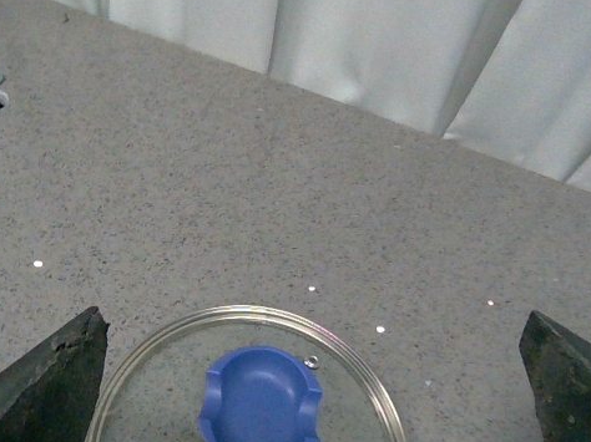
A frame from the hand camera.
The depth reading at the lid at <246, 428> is 21.5 cm.
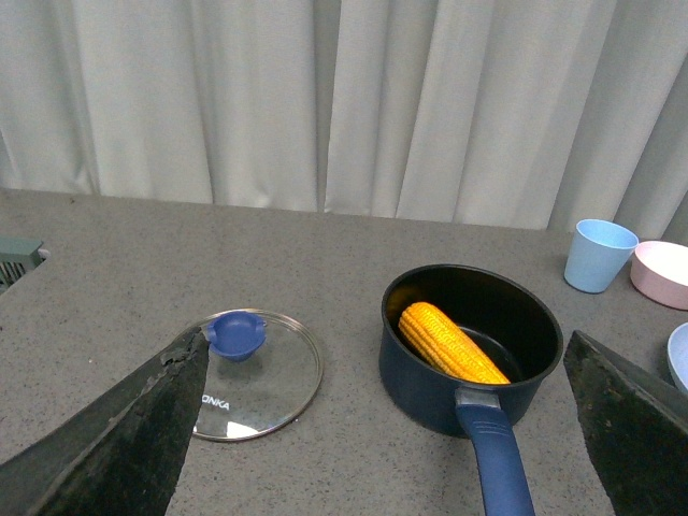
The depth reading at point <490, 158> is 67.9 cm.
